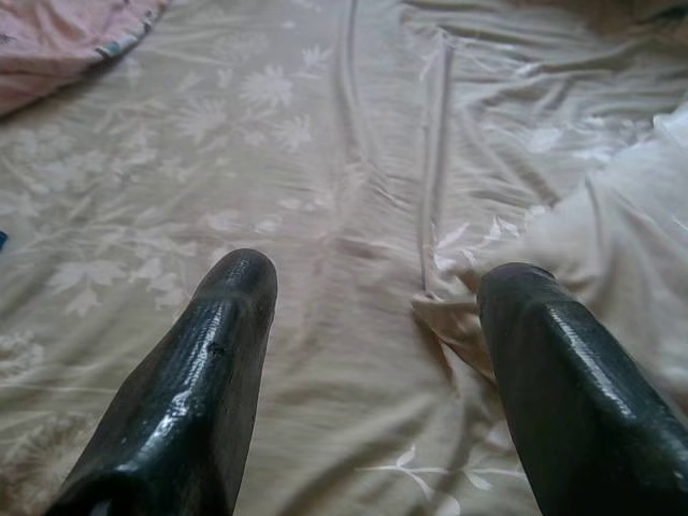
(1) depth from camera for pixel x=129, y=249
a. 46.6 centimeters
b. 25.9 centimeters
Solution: a
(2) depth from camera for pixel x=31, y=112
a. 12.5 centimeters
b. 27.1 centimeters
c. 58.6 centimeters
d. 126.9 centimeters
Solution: c
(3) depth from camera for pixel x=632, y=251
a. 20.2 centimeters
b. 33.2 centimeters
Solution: b
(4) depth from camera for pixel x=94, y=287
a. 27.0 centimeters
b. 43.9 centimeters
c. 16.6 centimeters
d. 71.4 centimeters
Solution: b
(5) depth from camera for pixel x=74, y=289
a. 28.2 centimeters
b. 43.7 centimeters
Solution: b
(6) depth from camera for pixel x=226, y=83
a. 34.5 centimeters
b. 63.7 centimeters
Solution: b
